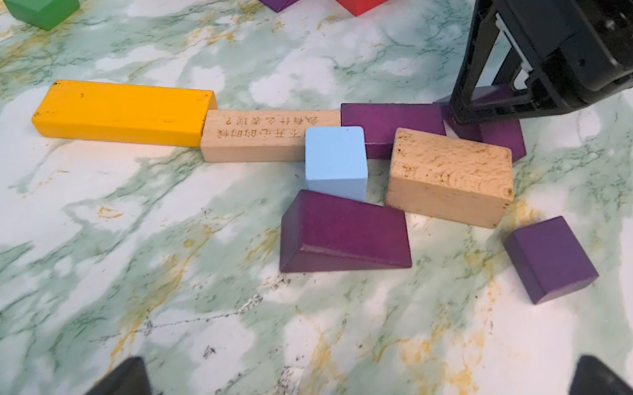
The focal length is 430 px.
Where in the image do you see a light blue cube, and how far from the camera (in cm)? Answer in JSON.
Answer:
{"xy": [336, 165], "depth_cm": 20.7}

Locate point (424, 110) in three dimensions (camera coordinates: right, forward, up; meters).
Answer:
(0.065, 0.244, 0.049)

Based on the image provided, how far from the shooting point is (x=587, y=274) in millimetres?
196

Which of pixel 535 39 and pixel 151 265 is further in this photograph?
pixel 151 265

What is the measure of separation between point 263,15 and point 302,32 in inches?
1.37

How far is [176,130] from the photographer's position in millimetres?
237

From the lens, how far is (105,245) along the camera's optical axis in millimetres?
222

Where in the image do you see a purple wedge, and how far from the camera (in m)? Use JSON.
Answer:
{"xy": [342, 234], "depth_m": 0.203}

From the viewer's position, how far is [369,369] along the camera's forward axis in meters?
0.193

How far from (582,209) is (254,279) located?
17.7 centimetres

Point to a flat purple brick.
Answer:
(501, 133)

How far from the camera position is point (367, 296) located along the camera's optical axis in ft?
0.683

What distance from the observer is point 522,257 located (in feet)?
0.672

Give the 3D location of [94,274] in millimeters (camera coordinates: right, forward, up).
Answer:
(-102, 215, -31)

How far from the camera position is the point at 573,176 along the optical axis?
0.781 feet

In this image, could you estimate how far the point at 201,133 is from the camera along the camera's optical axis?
0.238 m

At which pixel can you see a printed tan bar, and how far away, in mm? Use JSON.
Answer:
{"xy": [263, 133], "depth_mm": 235}

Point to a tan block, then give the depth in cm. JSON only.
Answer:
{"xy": [448, 174], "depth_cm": 20.5}

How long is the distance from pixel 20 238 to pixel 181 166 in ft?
0.260

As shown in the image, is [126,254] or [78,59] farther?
[78,59]

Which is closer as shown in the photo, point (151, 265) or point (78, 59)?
point (151, 265)

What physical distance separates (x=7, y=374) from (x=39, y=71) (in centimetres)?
17.1
